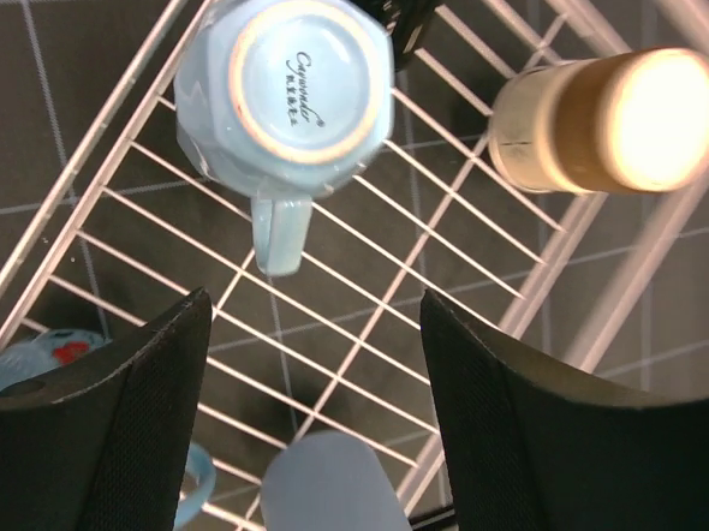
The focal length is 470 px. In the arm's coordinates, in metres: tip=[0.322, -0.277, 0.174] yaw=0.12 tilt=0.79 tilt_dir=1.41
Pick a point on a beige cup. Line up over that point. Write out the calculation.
Beige cup: at (617, 123)
Going straight down, the gripper lands at: (279, 271)
Offset right in the image ≈ 0.146 m
Offset up in the image ≈ 0.066 m
Image right, in the arm's axes = (cos(yaw), sin(yaw)) = (cos(0.12), sin(0.12)) = (0.993, 0.120)
Image up, in the arm's axes = (-sin(yaw), cos(yaw)) = (-0.120, 0.993)
Move = offset right * image right + offset up * image up = 0.146 * (0.993, 0.120) + 0.066 * (-0.120, 0.993) = (0.137, 0.083) m
Goal = tip + move = (0.322, -0.277) + (0.137, 0.083) = (0.459, -0.194) m
Length of the move = sqrt(0.137^2 + 0.083^2) = 0.160 m
Lined up before the move (within 0.02 m)? 0.160 >= 0.02, so no
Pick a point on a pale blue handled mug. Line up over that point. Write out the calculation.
Pale blue handled mug: at (285, 75)
Going straight down, the gripper lands at: (279, 271)
Offset right in the image ≈ -0.010 m
Offset up in the image ≈ 0.070 m
Image right, in the arm's axes = (cos(yaw), sin(yaw)) = (cos(0.12), sin(0.12)) = (0.993, 0.120)
Image up, in the arm's axes = (-sin(yaw), cos(yaw)) = (-0.120, 0.993)
Move = offset right * image right + offset up * image up = -0.010 * (0.993, 0.120) + 0.070 * (-0.120, 0.993) = (-0.018, 0.068) m
Goal = tip + move = (0.322, -0.277) + (-0.018, 0.068) = (0.304, -0.209) m
Length of the move = sqrt((-0.018)^2 + 0.068^2) = 0.070 m
Lined up before the move (within 0.02 m)? 0.070 >= 0.02, so no
